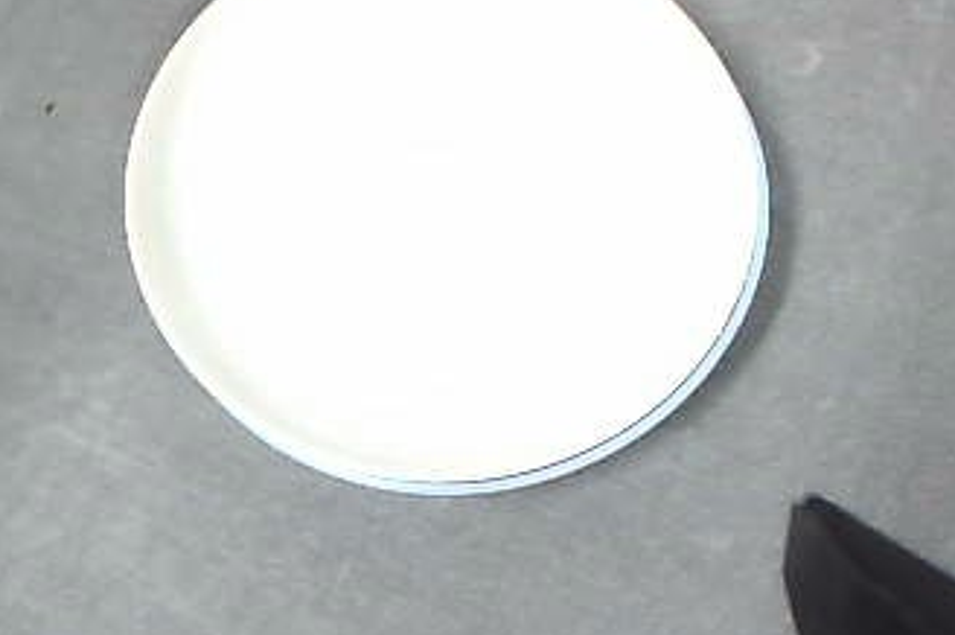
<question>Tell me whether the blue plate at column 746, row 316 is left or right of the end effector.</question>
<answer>right</answer>
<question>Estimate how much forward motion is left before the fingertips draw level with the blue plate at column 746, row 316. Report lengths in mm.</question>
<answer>approximately 278mm</answer>
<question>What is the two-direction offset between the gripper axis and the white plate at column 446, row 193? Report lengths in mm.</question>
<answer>right by 21mm, down by 79mm</answer>
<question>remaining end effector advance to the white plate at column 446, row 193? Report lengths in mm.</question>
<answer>approximately 319mm</answer>
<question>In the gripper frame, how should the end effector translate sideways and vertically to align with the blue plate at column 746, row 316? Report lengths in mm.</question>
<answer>right by 116mm, down by 106mm</answer>
